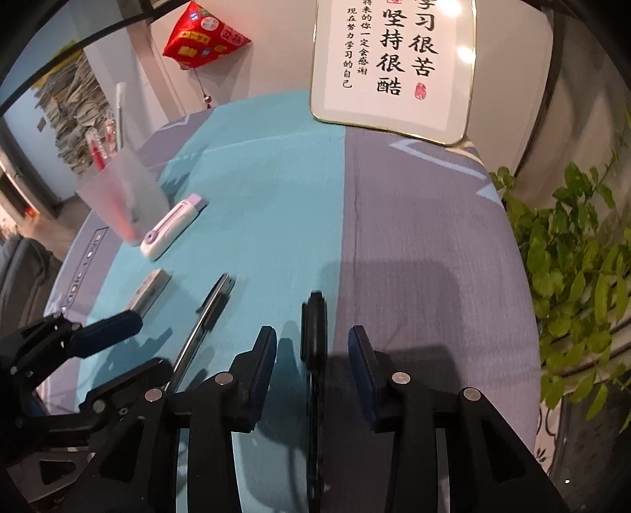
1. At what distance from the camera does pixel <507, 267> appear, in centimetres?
14.3 centimetres
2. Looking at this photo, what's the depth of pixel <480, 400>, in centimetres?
5.9 centimetres
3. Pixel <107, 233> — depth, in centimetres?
24.0 centimetres
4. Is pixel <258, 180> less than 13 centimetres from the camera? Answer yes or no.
no
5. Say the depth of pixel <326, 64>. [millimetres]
219 millimetres
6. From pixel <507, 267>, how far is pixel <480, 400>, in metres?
0.133 metres
